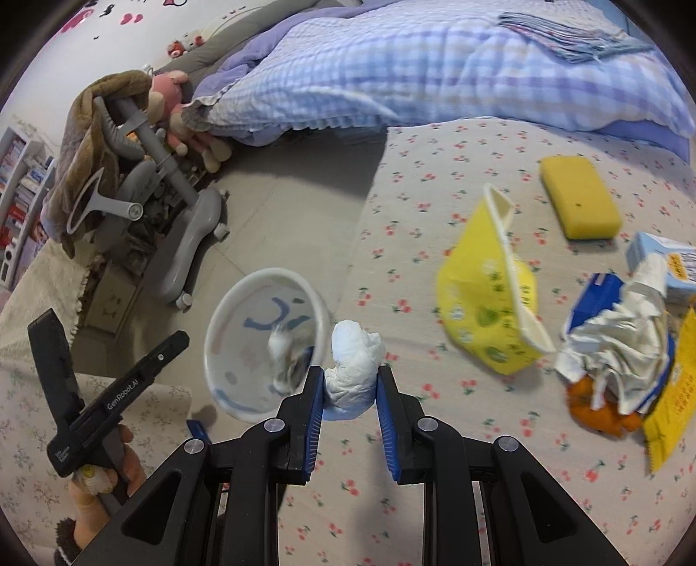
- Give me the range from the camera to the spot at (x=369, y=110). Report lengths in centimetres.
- 42.8 centimetres from the camera.
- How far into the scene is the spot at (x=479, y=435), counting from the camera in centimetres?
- 15.7 centimetres or so.
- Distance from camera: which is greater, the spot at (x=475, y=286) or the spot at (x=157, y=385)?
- The spot at (x=157, y=385) is the more distant one.
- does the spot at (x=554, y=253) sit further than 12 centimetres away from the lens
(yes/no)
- Yes.
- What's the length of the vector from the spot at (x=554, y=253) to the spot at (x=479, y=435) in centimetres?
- I get 15.9 centimetres.
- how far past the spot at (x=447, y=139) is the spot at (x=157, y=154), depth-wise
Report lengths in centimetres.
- That's about 49.8 centimetres.
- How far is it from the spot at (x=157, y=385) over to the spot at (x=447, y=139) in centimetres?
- About 76.2 centimetres.
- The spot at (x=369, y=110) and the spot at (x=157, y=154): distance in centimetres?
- Roughly 94.7 centimetres.
